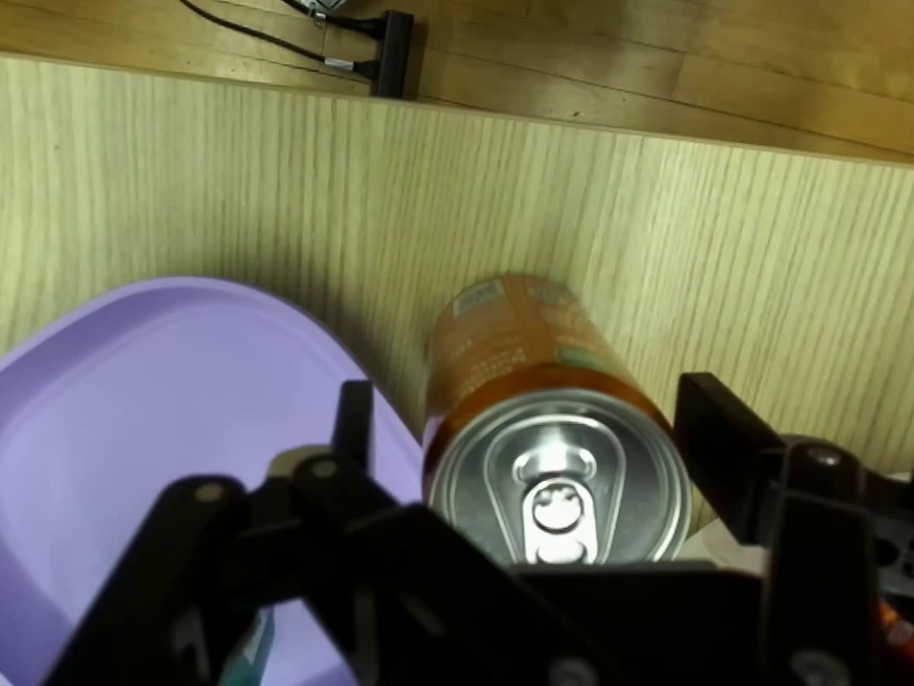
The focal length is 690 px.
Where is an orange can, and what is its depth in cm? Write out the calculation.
Position in the image: (549, 428)
Endpoints: (427, 419), (664, 417)
Size in pixels = √((664 − 427)² + (419 − 417)²) = 237 px
Real size ≈ 5.0 cm
Depth = focal length × real size / size in pixels = 690 × 5.0 / 237 = 14.6 cm
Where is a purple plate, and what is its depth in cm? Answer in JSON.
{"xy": [163, 401], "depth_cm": 25.5}
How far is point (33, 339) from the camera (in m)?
0.218
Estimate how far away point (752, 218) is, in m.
0.226
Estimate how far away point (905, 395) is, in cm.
24.0
